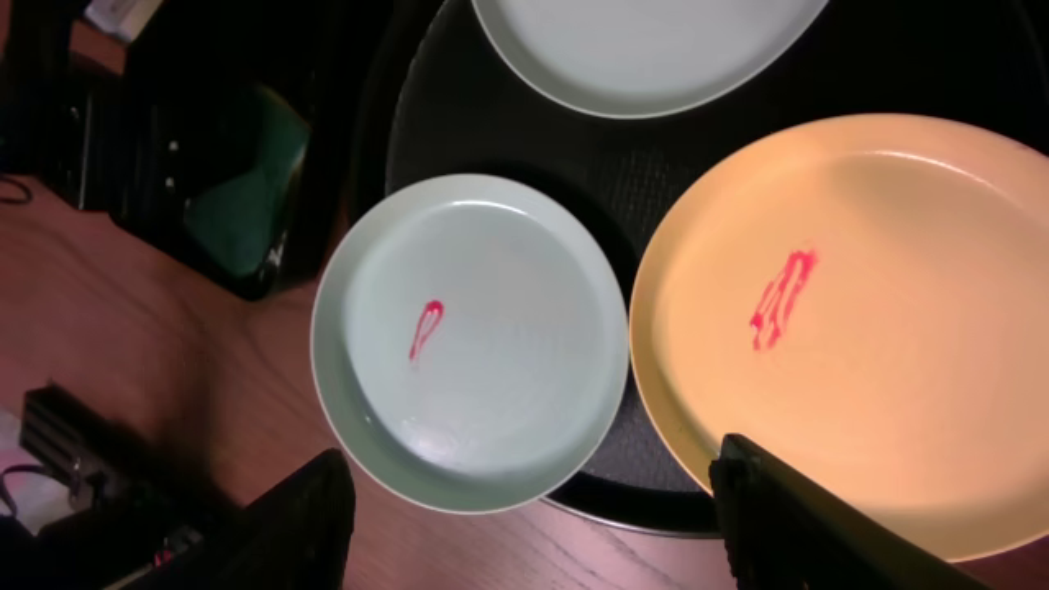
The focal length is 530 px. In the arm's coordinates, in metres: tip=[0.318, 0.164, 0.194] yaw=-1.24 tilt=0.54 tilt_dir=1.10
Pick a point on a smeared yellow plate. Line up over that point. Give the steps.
Smeared yellow plate: at (867, 312)
Where the gripper would land: (664, 346)
Offset right in the picture ≈ 0.087 m
Offset up in the picture ≈ 0.021 m
Picture right, in the arm's axes = (cos(yaw), sin(yaw)) = (cos(-1.24), sin(-1.24)) = (0.325, -0.946)
Picture up, in the arm's axes = (-sin(yaw), cos(yaw)) = (0.946, 0.325)
Move = offset right * picture right + offset up * picture up = 0.087 * (0.325, -0.946) + 0.021 * (0.946, 0.325) = (0.048, -0.075) m
Goal = tip + move = (0.318, 0.164) + (0.048, -0.075) = (0.366, 0.089) m
Distance to move = sqrt(0.048^2 + (-0.075)^2) = 0.089 m
Lined up before the move (within 0.02 m)? 0.089 >= 0.02, so no
